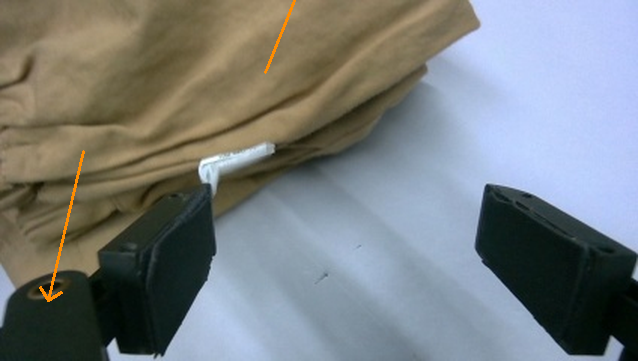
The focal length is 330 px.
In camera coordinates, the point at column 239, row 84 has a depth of 100 mm.
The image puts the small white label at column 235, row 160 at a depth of 100 mm.
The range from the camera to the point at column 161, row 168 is 104 mm.
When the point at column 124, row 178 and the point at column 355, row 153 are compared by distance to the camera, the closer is the point at column 124, row 178.
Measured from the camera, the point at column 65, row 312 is 51 mm away.
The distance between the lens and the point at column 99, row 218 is 129 mm.
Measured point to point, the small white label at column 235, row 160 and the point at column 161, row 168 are 25 mm apart.
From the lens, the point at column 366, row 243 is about 132 mm away.
